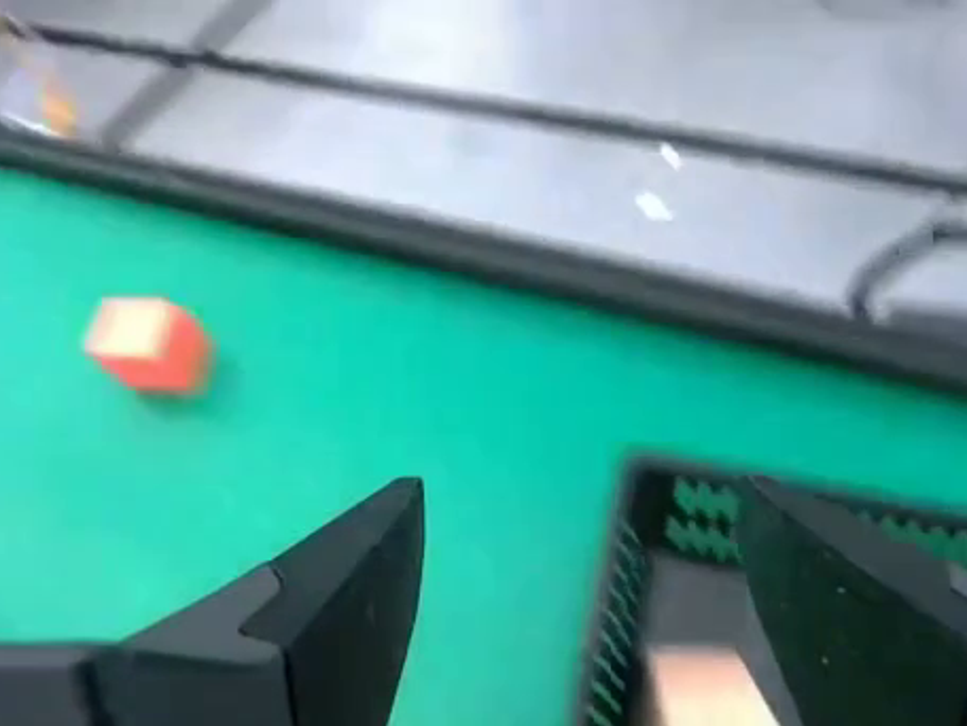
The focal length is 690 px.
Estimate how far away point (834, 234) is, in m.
1.42
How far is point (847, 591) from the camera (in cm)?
7.5
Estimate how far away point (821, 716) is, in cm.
8.1
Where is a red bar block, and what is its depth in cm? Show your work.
Pixel: (149, 342)
Endpoints: (131, 388), (170, 303)
Size in the image = sqrt((170 - 131)^2 + (388 - 303)^2) = 94 px
Real size ≈ 4.2 cm
Distance = focal length * real size / size in the image = 690 * 4.2 / 94 = 30.8 cm
